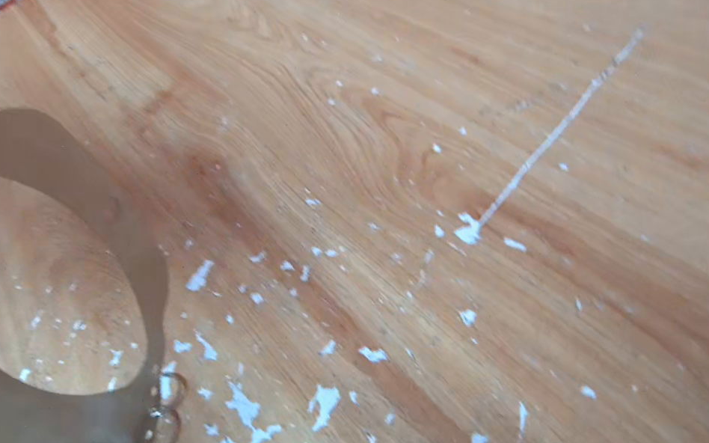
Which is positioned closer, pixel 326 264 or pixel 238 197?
pixel 326 264

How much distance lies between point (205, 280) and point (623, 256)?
0.198m

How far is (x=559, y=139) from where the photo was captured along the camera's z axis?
0.963 ft

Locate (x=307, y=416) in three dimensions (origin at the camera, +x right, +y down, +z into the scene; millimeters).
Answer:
(-22, 78, 214)

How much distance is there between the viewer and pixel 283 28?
0.404 meters

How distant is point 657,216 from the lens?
10.14 inches

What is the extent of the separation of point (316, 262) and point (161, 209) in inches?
4.37

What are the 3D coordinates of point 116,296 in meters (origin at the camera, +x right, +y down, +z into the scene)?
(-0.135, 0.039, 0.263)

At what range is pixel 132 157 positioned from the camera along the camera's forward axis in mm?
333

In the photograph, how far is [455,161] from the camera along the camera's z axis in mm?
293

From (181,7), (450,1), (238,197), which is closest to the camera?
(238,197)

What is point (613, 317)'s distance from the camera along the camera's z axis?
0.754 ft

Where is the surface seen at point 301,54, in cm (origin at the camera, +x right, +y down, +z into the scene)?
(-4.3, -11.5, 37.6)

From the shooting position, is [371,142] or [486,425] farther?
[371,142]

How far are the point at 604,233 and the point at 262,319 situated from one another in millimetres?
163

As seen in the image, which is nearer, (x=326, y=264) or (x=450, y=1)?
(x=326, y=264)

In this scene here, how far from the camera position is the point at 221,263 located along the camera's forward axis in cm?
26.9

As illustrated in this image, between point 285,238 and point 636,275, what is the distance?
6.33 inches

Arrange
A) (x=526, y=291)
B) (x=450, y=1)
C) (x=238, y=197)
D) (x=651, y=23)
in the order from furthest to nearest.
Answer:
1. (x=450, y=1)
2. (x=651, y=23)
3. (x=238, y=197)
4. (x=526, y=291)

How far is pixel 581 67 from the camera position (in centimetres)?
32.5

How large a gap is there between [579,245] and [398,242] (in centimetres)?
8.0

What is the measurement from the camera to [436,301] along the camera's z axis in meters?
0.242

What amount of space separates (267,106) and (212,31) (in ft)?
0.395
